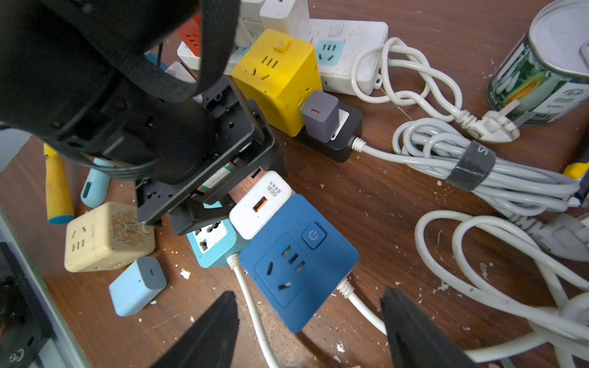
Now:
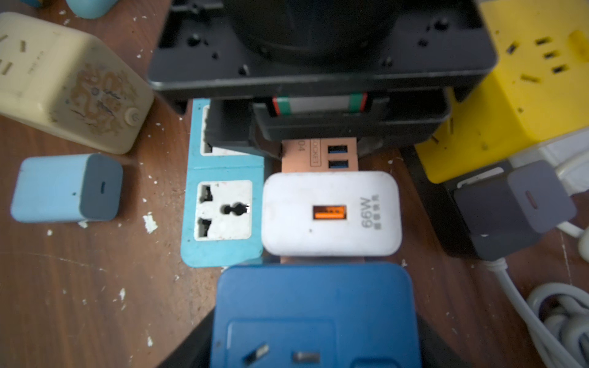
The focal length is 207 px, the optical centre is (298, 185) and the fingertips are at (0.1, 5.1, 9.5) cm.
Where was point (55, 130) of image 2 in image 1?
[115, 255]
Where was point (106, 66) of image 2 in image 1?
[121, 211]
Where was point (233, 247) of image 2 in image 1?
[222, 242]
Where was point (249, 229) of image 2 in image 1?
[224, 228]
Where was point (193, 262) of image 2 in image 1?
[208, 264]
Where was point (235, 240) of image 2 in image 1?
[221, 239]
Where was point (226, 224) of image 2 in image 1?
[213, 235]
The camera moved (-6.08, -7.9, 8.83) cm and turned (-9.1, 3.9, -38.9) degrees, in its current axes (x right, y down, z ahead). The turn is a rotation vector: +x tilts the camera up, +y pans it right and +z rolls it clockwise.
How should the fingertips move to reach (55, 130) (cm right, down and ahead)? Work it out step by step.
Same point in image 1: (115, 255)
Lens distortion: small, but non-square pixels can throw off triangulation
Depth ≈ 12.1 cm
Right of the camera ≈ -14.3 cm
Down from the camera ≈ -3.0 cm
Offset = (right, down, depth) - fingertips = (-14.3, -3.0, 12.1) - (0.1, 5.1, 9.5) = (-14.4, -8.1, 2.6) cm
If I closed now, would that point be between the fingertips? no
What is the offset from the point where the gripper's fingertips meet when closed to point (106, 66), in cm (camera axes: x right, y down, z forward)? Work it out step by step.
Same point in image 1: (121, 211)
Lens distortion: small
With the camera's turn undone = (121, 211) rotated by (9.1, -3.9, 38.9) degrees = (125, 47)
Parallax in x = 125 - 106 = 19 px
Pixels from centre = 125 - 298 = -173 px
Depth = (focal length * move right - pixels from centre * move ahead) / parallax = (207 * (-6.08) - (-173) * 8.83) / 19 = (-1258.56 - (-1527.59)) / 19 = 269.03 / 19 = 14.2 cm
Right of the camera ≈ -13.3 cm
Down from the camera ≈ -7.7 cm
Offset = (right, down, depth) - fingertips = (-13.3, -7.7, 14.2) - (0.1, 5.1, 9.5) = (-13.4, -12.8, 4.7) cm
If I closed now, would that point be between the fingertips? no
